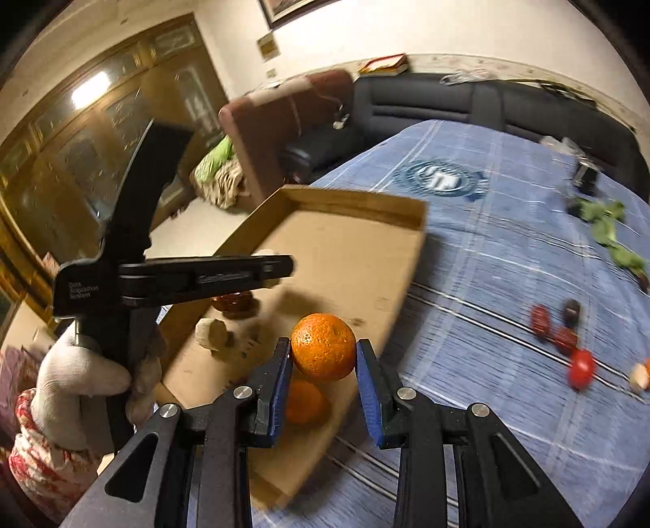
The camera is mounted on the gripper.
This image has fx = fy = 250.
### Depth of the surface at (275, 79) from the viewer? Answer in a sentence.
Looking through the camera, the surface at (275, 79) is about 192.7 cm away.

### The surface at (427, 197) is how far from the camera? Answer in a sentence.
Relative to the camera, the surface at (427, 197) sits at a depth of 31.4 cm.

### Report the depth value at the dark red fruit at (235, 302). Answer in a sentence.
Measured from the camera, the dark red fruit at (235, 302) is 23.9 cm away.

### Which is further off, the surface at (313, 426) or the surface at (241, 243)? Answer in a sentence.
Of the pair the surface at (313, 426) and the surface at (241, 243), the one farther out is the surface at (241, 243).

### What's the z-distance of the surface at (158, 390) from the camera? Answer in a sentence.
The range from the camera to the surface at (158, 390) is 19.5 cm.

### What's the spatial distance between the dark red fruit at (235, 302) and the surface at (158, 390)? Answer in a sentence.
The direct distance between the dark red fruit at (235, 302) and the surface at (158, 390) works out to 12.6 cm.

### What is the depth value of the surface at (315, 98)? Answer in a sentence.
Relative to the camera, the surface at (315, 98) sits at a depth of 131.3 cm.

